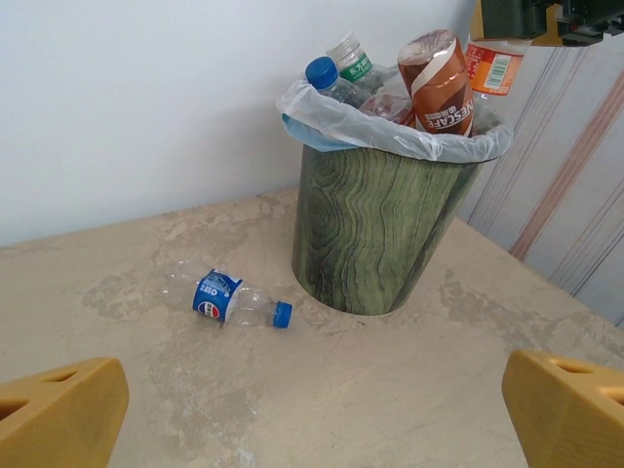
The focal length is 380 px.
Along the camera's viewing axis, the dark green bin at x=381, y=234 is 418 mm out.
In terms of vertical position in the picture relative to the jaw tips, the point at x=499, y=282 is further up.
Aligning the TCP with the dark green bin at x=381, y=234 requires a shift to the right.
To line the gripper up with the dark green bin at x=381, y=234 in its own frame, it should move 78 mm to the right and 115 mm down.
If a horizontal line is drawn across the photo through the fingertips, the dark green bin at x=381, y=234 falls above it.
